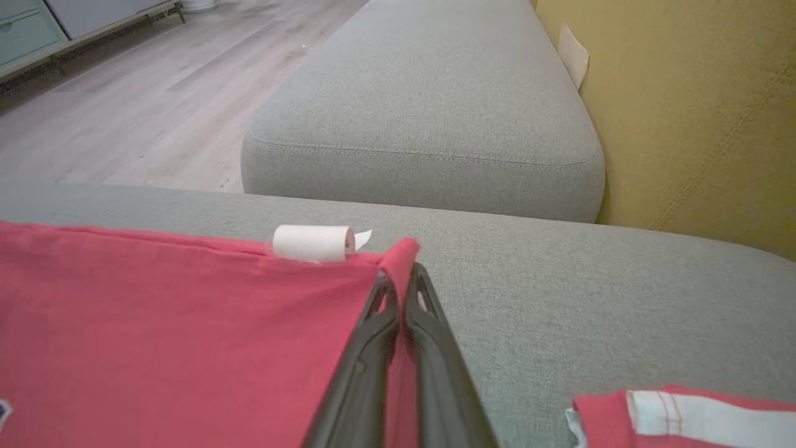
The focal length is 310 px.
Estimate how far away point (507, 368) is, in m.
0.178
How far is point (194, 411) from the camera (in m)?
0.139
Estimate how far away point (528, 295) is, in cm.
21.6
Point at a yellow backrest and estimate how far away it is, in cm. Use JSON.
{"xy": [689, 88], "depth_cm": 31.4}
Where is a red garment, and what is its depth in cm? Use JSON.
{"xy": [112, 364], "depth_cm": 15.2}
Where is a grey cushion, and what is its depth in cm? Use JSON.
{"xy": [426, 116], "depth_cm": 43.7}
